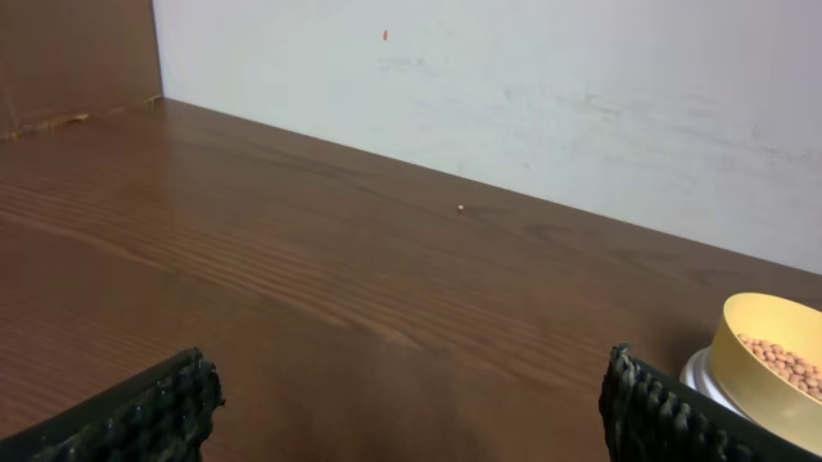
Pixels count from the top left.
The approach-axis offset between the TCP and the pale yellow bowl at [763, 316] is 18.5cm.
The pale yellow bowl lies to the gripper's right.
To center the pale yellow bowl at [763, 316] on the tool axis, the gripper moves 26.6cm right and 12.4cm down.
